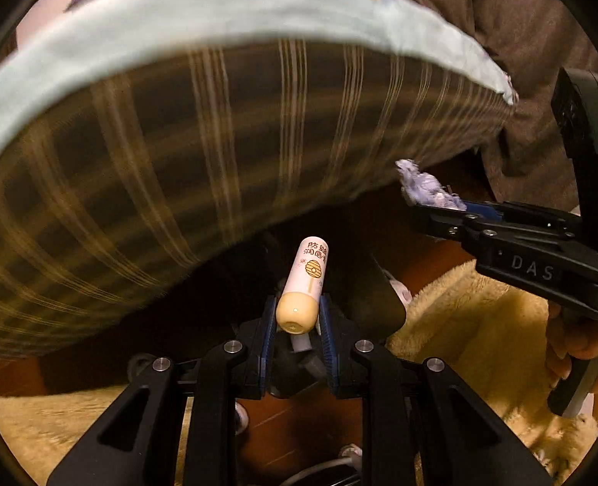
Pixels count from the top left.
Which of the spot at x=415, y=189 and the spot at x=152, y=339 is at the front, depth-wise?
The spot at x=415, y=189

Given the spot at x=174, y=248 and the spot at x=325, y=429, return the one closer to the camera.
The spot at x=174, y=248

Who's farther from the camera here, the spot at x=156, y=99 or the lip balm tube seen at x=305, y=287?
The lip balm tube seen at x=305, y=287

